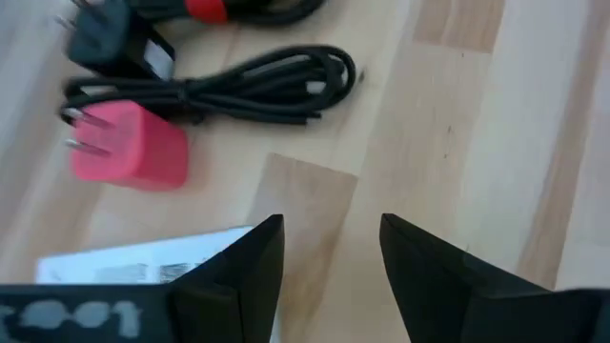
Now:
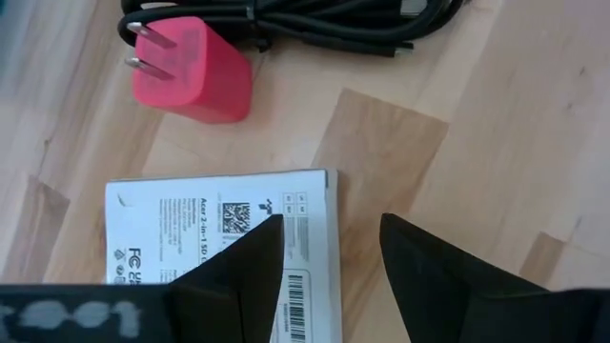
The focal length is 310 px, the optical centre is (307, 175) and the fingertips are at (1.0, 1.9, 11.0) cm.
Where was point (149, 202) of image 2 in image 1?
[85, 274]
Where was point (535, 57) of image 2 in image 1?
[415, 121]
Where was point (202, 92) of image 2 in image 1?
[140, 165]
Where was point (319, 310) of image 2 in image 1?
out of view
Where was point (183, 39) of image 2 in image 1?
[120, 121]
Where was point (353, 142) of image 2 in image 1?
[281, 199]
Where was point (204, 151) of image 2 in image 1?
[143, 219]
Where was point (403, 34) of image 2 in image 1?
[312, 107]
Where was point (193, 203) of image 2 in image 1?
[131, 269]
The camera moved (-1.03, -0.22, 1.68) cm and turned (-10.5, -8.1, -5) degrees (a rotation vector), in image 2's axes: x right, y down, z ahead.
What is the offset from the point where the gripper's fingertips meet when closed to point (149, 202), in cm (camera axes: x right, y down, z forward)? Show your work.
Match in image 1: (85, 274)
Lens distortion: small
Without the rotation = (85, 274) rotated by (10.5, 8.1, 5) degrees = (147, 193)
Shift in y = 193 − 202 = -9 px, too small to triangulate
Depth by eye ≈ 14.1 cm
Right of the camera = (x − centre x) × depth / focal length = (149 − 307) × 14.1 / 310 = -7.2 cm
Down from the camera = (y − centre y) × depth / focal length = (202 − 175) × 14.1 / 310 = 1.2 cm
Offset = (right, down, depth) − fingertips = (-7.2, 1.2, 14.1) − (1.0, 1.9, 11.0) = (-8.2, -0.7, 3.1) cm
If I closed now, would that point be between the fingertips? no
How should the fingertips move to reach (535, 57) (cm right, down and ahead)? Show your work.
Match in image 1: (415, 121)
Lens distortion: small
Without the rotation = (415, 121) rotated by (10.5, 8.1, 5) degrees = (482, 67)
Shift in x = 482 − 535 = -53 px
Pixels from centre = 482 − 307 = 175 px
Depth = (focal length × move right − pixels from centre × move ahead) / shift = (310 × (-1.03) − 175 × 1.68) / (-53) = (-319.3 − 294) / (-53) = -613.3 / (-53) = 11.6 cm
Right of the camera ≈ 8.7 cm
Down from the camera ≈ -4.5 cm
Offset = (right, down, depth) − fingertips = (8.7, -4.5, 11.6) − (1.0, 1.9, 11.0) = (7.7, -6.4, 0.6) cm
If I closed now, would that point be between the fingertips? no
